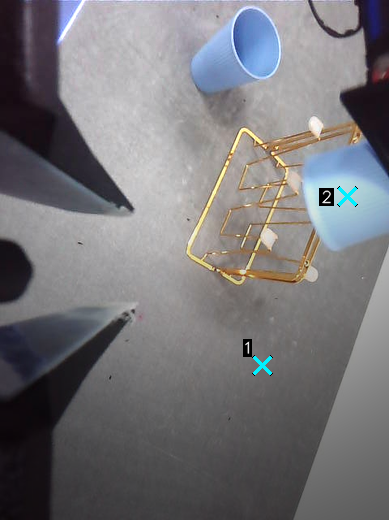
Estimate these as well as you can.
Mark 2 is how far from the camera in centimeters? About 27.1 centimeters.
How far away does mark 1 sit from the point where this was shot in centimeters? I'd estimate 65.5 centimeters.
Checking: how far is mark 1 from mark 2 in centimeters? Somewhere around 44.7 centimeters.
